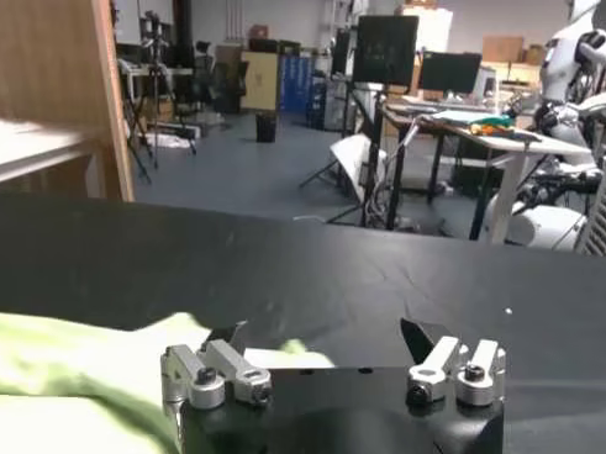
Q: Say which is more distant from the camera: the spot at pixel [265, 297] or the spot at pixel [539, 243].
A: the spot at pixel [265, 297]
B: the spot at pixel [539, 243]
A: B
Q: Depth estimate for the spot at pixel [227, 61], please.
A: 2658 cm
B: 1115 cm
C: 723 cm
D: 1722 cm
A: C
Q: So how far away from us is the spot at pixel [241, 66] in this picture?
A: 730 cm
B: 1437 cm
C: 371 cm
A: A
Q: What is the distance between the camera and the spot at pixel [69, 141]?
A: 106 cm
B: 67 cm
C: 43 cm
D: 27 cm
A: A
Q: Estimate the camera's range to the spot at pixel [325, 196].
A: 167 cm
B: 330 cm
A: B
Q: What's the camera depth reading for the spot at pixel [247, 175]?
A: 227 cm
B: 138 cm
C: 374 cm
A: C
